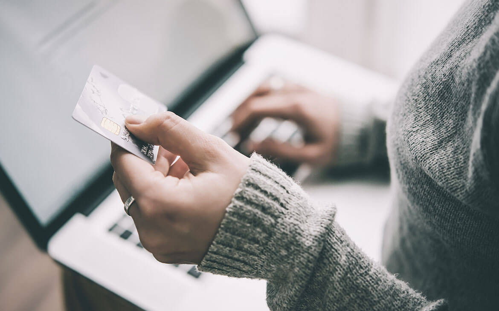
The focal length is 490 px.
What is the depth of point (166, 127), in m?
0.328
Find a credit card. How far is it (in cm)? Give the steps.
Pixel: (114, 110)
Edges: (87, 79), (156, 155)
Size in pixels = sqrt((156 - 87)**2 + (155 - 79)**2) = 103 px
Physical size ~ 7.2 cm
Distance from the camera = focal length * physical size / size in pixels = 490 * 7.2 / 103 = 34.3 cm
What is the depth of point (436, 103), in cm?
33.8
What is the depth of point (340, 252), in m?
0.332
